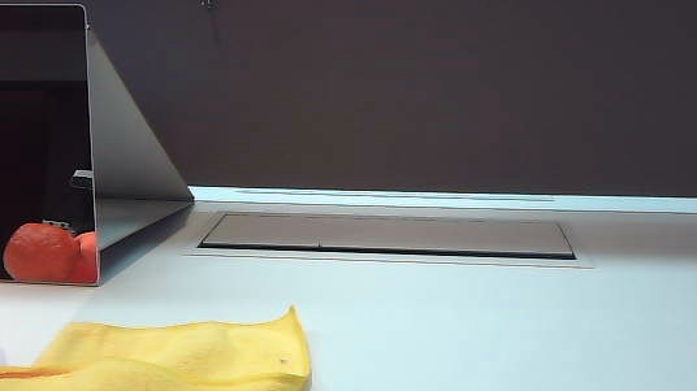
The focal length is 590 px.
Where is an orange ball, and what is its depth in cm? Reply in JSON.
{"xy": [40, 251], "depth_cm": 51.4}
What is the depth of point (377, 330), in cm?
45.1
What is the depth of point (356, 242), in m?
0.603
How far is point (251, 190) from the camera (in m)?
0.702
